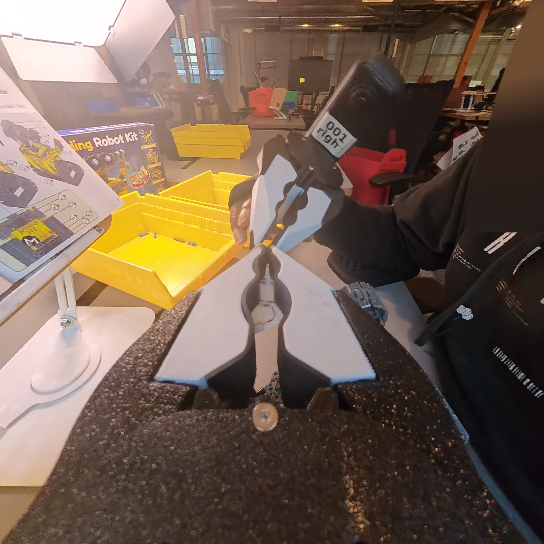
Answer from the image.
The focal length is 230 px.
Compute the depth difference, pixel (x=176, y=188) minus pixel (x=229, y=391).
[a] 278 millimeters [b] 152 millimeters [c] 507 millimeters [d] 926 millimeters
c
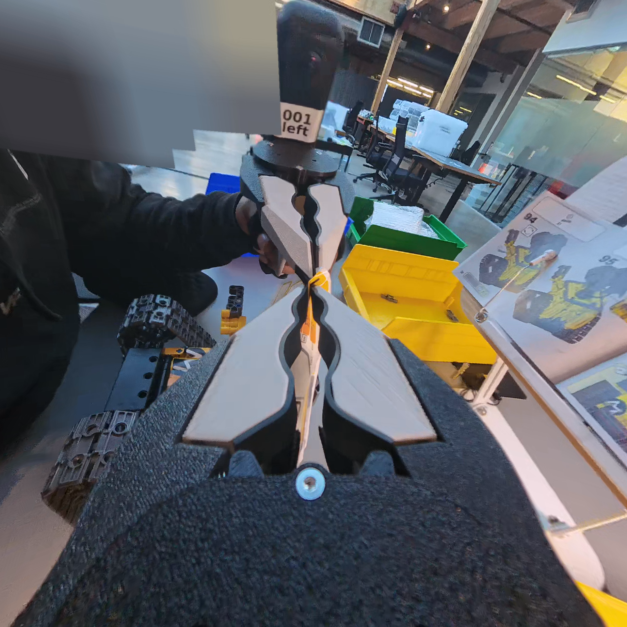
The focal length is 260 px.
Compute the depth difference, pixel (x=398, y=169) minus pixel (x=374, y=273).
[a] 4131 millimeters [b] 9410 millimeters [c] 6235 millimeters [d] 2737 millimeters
d
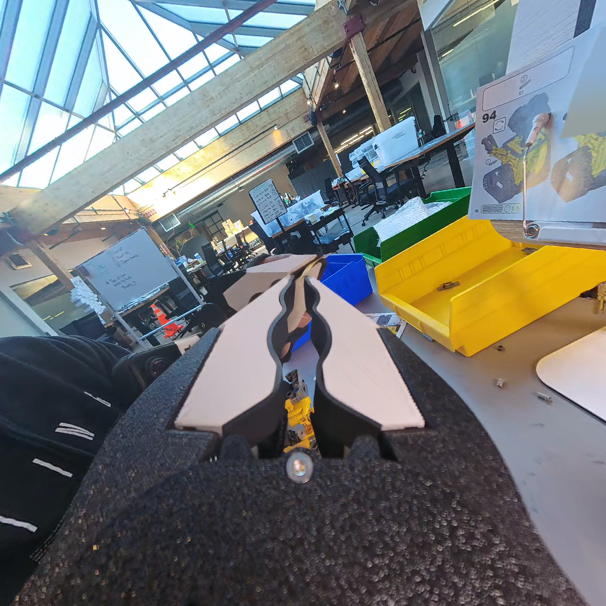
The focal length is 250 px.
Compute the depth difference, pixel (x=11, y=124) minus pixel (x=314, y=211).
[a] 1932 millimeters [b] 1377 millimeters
b
